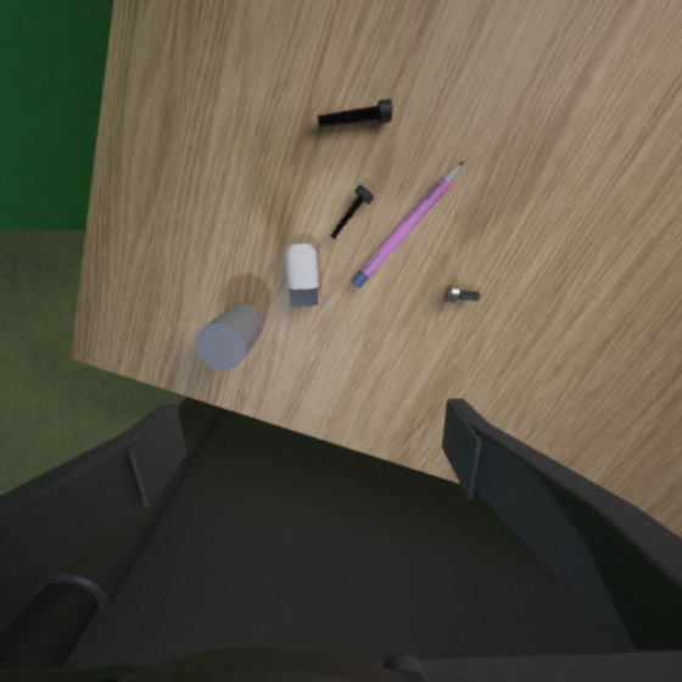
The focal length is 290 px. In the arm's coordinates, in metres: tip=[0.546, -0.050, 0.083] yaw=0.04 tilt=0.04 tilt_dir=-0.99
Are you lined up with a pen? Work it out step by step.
Pen: pixel (406, 227)
Spot straight below the gripper: (322, 320)
Gap right in the picture ~ 0.065 m
Gap up in the picture ~ 0.072 m
Picture right, in the arm's axes = (cos(yaw), sin(yaw)) = (cos(0.04), sin(0.04)) = (0.999, 0.040)
Picture up, in the arm's axes = (-sin(yaw), cos(yaw)) = (-0.040, 0.999)
Move = gap right * picture right + gap up * picture up = 0.065 * (0.999, 0.040) + 0.072 * (-0.040, 0.999) = (0.062, 0.075) m
Goal = tip + move = (0.546, -0.050) + (0.062, 0.075) = (0.608, 0.025) m
Length of the move = sqrt(0.062**2 + 0.075**2) = 0.097 m
Lined up (within 0.02 m)? 0.097 >= 0.02, so no
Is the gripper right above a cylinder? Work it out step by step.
Cylinder: pixel (229, 336)
Spot straight below the gripper: (322, 320)
Gap right in the picture ~ -0.059 m
Gap up in the picture ~ 0.007 m, after correcting for the viewing angle (in raw pixels, the point is below the landing spot)
Picture right, in the arm's axes = (cos(yaw), sin(yaw)) = (cos(0.04), sin(0.04)) = (0.999, 0.040)
Picture up, in the arm's axes = (-sin(yaw), cos(yaw)) = (-0.040, 0.999)
Move = gap right * picture right + gap up * picture up = -0.059 * (0.999, 0.040) + 0.007 * (-0.040, 0.999) = (-0.059, 0.005) m
Goal = tip + move = (0.546, -0.050) + (-0.059, 0.005) = (0.487, -0.045) m
Length of the move = sqrt((-0.059)**2 + 0.005**2) = 0.059 m
Lined up (within 0.02 m)? 0.059 >= 0.02, so no
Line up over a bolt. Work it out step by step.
Bolt: pixel (353, 208)
Spot straight below the gripper: (322, 320)
Gap right in the picture ~ 0.026 m
Gap up in the picture ~ 0.085 m
Picture right, in the arm's axes = (cos(yaw), sin(yaw)) = (cos(0.04), sin(0.04)) = (0.999, 0.040)
Picture up, in the arm's axes = (-sin(yaw), cos(yaw)) = (-0.040, 0.999)
Move = gap right * picture right + gap up * picture up = 0.026 * (0.999, 0.040) + 0.085 * (-0.040, 0.999) = (0.023, 0.086) m
Goal = tip + move = (0.546, -0.050) + (0.023, 0.086) = (0.569, 0.036) m
Length of the move = sqrt(0.023**2 + 0.086**2) = 0.089 m
Lined up before the move (within 0.02 m)? 0.089 >= 0.02, so no
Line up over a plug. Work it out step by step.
Plug: pixel (302, 274)
Spot straight below the gripper: (322, 320)
Gap right in the picture ~ -0.012 m
Gap up in the picture ~ 0.042 m
Picture right, in the arm's axes = (cos(yaw), sin(yaw)) = (cos(0.04), sin(0.04)) = (0.999, 0.040)
Picture up, in the arm's axes = (-sin(yaw), cos(yaw)) = (-0.040, 0.999)
Move = gap right * picture right + gap up * picture up = -0.012 * (0.999, 0.040) + 0.042 * (-0.040, 0.999) = (-0.014, 0.041) m
Goal = tip + move = (0.546, -0.050) + (-0.014, 0.041) = (0.532, -0.009) m
Length of the move = sqrt((-0.014)**2 + 0.041**2) = 0.043 m
Lined up before the move (within 0.02 m)? 0.043 >= 0.02, so no
